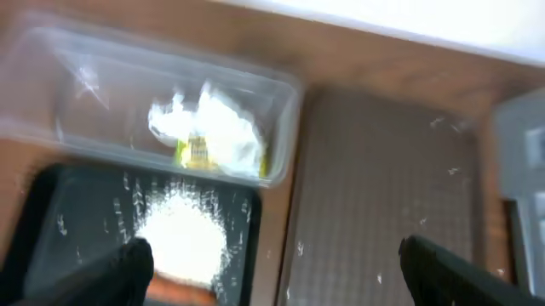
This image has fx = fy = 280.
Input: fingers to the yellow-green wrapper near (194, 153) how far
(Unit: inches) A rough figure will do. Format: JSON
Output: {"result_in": 11}
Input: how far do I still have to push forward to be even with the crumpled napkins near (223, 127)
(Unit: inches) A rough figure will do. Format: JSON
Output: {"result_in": 11}
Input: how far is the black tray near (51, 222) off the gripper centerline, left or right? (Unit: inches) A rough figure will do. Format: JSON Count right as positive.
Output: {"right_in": -11}
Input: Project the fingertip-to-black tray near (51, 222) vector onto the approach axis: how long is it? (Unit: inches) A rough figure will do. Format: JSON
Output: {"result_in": 8}
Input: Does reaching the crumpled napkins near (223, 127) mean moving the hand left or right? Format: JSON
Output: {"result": "left"}
